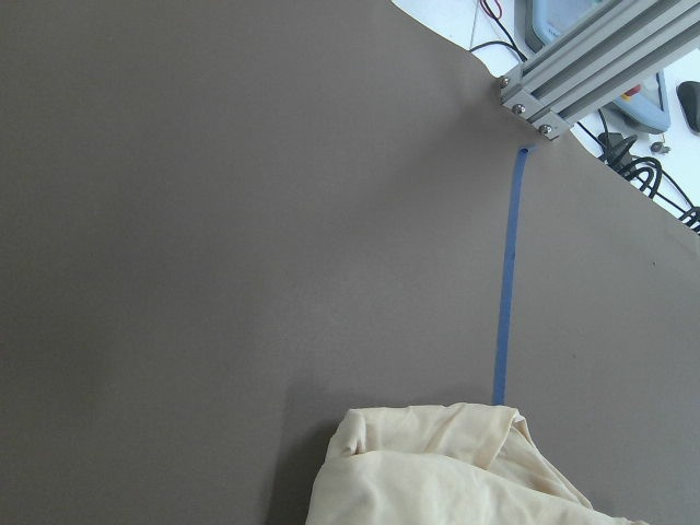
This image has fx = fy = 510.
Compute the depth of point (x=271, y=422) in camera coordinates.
About 25 centimeters.
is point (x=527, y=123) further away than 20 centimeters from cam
Yes.
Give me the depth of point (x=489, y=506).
About 29 centimeters.
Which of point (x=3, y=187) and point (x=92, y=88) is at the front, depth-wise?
Point (x=3, y=187).
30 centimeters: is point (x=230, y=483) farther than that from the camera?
No.
